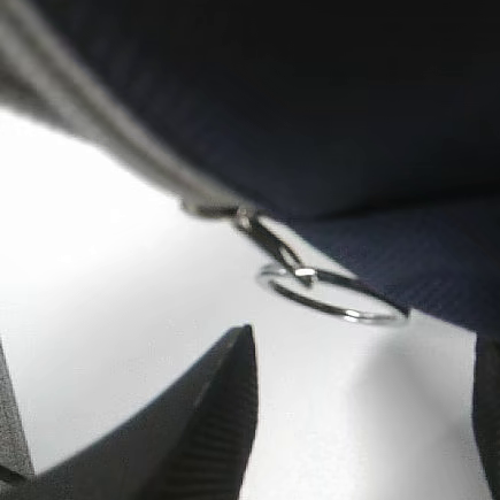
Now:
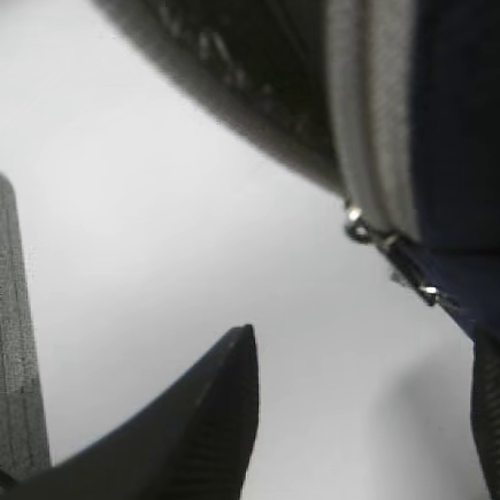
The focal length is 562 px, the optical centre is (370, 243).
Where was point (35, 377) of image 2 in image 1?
[1, 367]
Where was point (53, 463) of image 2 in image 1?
[27, 451]
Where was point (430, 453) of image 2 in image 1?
[397, 396]
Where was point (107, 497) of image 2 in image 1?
on the gripper
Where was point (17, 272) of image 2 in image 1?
out of view
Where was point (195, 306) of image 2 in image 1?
[150, 276]
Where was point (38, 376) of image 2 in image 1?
[4, 366]
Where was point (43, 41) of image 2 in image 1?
out of view
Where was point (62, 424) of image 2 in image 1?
[32, 411]
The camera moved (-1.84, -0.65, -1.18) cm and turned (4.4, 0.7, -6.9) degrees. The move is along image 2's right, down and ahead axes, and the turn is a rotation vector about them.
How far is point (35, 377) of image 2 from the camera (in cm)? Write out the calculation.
Same point in image 1: (1, 367)
Lens distortion: small
With the camera's turn undone = (1, 367) rotated by (-4.4, -0.7, 6.9) degrees = (-31, 367)
Disparity in x = -31 - 35 = -66 px
Pixels from centre = -31 - 370 = -401 px
Depth = (focal length × move right - pixels from centre × move ahead) / disparity = (562 × (-1.84) - (-401) × (-1.18)) / (-66) = (-1034.08 - 473.18) / (-66) = -1507.26 / (-66) = 22.8 cm
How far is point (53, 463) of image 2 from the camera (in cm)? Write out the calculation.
Same point in image 1: (27, 451)
Lens distortion: small
With the camera's turn undone = (27, 451) rotated by (-4.4, -0.7, 6.9) degrees = (-19, 458)
Disparity in x = -19 - 53 = -72 px
Pixels from centre = -19 - 370 = -389 px
Depth = (focal length × move right - pixels from centre × move ahead) / disparity = (562 × (-1.84) - (-389) × (-1.18)) / (-72) = (-1034.08 - 459.02) / (-72) = -1493.1 / (-72) = 20.7 cm
